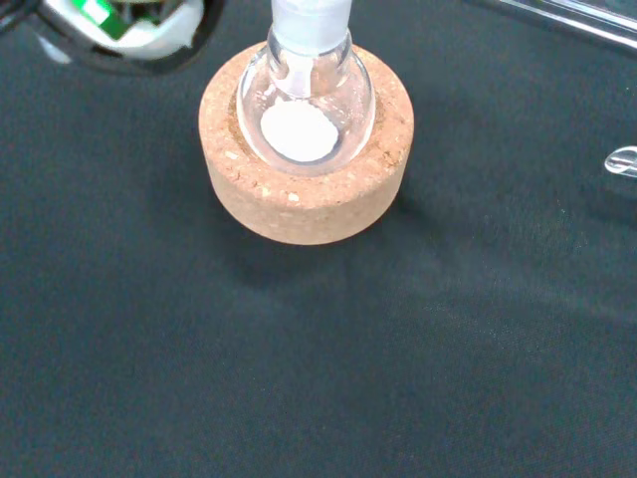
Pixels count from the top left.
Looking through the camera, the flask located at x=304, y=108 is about 0.206 m away.
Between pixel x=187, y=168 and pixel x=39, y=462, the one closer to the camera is pixel x=39, y=462.
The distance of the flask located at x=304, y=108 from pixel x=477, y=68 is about 0.110 m.
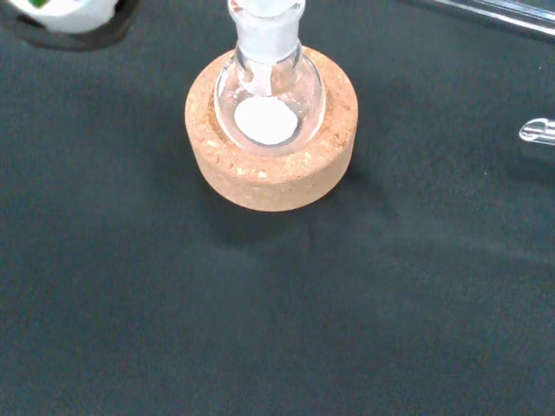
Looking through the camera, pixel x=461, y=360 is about 0.219 m away.
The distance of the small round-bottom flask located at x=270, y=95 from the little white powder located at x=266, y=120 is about 0.012 m.
